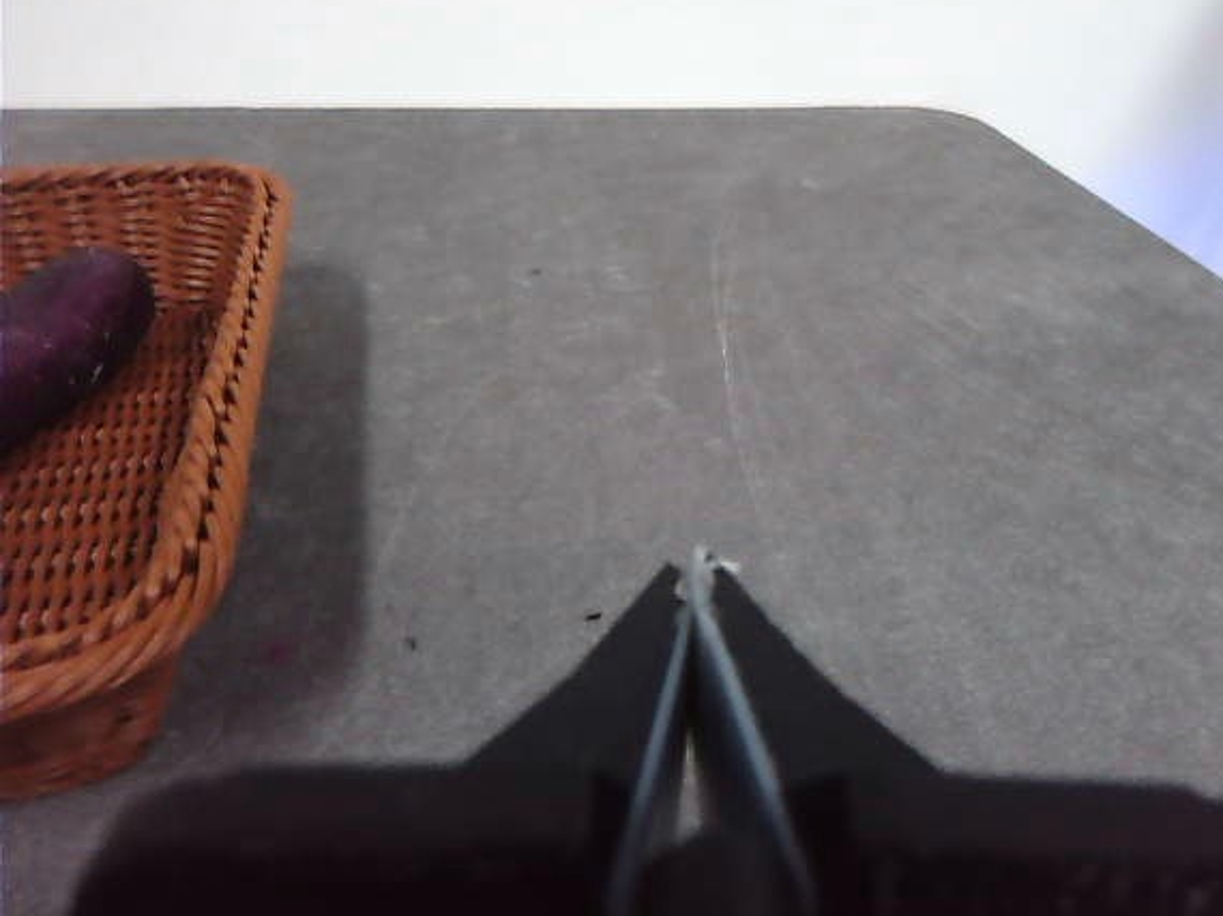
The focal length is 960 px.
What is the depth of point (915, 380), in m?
0.434
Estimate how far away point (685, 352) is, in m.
0.442
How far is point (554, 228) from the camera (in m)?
0.548
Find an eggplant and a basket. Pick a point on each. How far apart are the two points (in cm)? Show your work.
Eggplant: pixel (74, 320), depth: about 33.4 cm
Basket: pixel (121, 503), depth: about 31.0 cm
Offset in the image plane: about 6.8 cm
Depth offset = 33.4 - 31.0 = 2.4 cm
Straight-line distance = sqrt(offset in the image plane^2 + depth offset^2) = sqrt(6.8^2 + 2.4^2) = 7.2 cm
